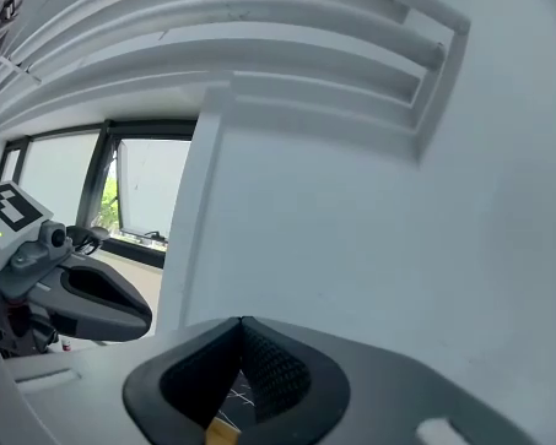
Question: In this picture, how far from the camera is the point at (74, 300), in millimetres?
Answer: 88 mm

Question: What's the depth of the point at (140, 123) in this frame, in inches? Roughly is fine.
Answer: 37 in

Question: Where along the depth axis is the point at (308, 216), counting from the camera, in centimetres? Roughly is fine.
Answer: 74 cm

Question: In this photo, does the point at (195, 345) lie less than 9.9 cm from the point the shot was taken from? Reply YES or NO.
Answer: YES

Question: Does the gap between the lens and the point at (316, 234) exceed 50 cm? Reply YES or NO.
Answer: YES

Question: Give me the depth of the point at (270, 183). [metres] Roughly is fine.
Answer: 0.74 m

